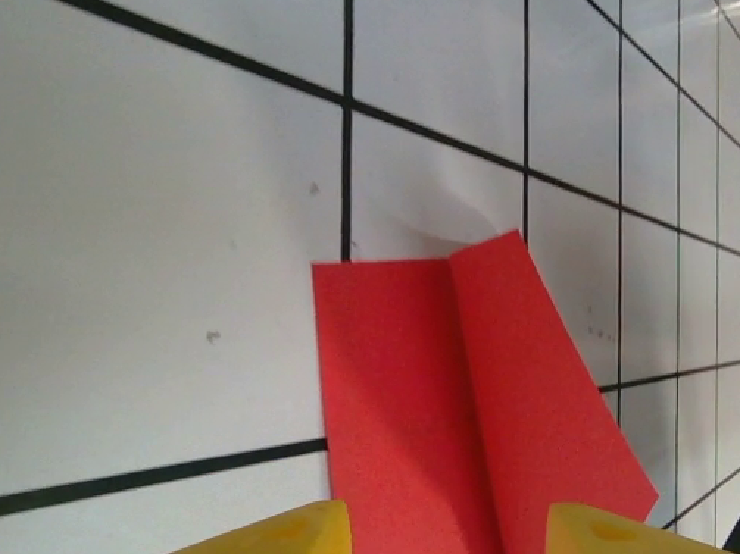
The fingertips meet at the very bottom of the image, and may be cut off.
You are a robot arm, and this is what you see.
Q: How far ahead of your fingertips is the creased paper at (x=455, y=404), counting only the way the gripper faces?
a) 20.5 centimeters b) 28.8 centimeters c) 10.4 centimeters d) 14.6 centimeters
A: c) 10.4 centimeters
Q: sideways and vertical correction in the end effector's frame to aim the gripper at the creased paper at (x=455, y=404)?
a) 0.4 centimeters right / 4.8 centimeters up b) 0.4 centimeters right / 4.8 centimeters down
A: b) 0.4 centimeters right / 4.8 centimeters down
